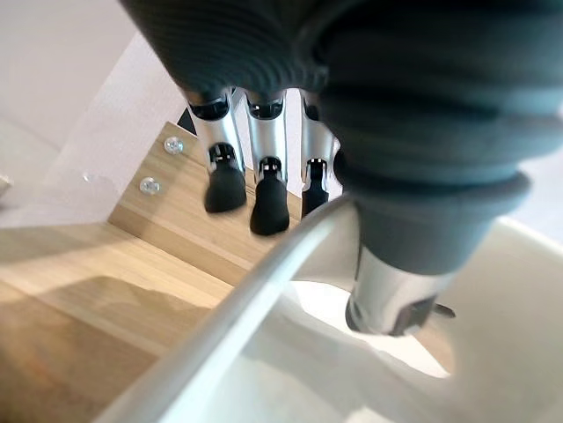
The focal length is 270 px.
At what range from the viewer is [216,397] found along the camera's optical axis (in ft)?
0.200

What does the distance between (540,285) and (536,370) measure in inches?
1.61

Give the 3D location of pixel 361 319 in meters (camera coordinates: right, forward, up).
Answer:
(0.021, 0.075, -0.028)

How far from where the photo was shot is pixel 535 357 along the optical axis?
0.100 m

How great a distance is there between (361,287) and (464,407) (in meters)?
0.088

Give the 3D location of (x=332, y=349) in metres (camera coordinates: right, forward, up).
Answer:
(0.017, 0.104, -0.051)

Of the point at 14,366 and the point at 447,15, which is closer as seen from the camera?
the point at 447,15

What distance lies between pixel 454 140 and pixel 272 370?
7.7cm

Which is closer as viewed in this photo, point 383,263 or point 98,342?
point 383,263

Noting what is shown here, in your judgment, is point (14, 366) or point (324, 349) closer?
point (14, 366)

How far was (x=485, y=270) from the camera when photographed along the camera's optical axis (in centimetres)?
9.0

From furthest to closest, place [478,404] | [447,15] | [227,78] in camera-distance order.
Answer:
1. [478,404]
2. [227,78]
3. [447,15]

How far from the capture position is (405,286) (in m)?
0.061

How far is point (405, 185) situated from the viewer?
4.9cm

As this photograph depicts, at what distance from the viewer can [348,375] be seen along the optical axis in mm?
100

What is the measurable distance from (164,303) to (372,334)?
0.285 ft

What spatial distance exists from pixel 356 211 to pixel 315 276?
0.083ft

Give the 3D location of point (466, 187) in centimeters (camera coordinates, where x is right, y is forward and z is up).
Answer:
(3.0, 4.6, 0.5)

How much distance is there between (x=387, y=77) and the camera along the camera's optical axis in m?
0.041

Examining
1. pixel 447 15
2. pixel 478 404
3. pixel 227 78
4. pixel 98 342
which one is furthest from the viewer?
pixel 478 404

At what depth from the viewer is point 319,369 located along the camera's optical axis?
0.094m

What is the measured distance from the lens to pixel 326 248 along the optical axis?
0.069 m

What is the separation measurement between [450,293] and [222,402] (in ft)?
0.279
